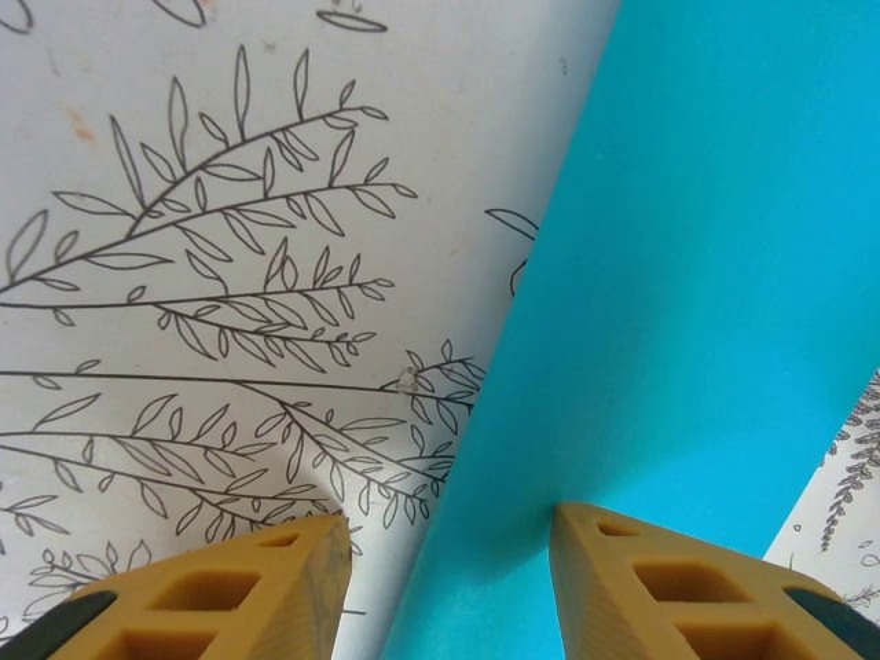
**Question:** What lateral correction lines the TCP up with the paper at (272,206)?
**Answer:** Roughly 22 mm left for the paper at (272,206).

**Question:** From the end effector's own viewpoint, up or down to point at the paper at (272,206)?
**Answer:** It's up.

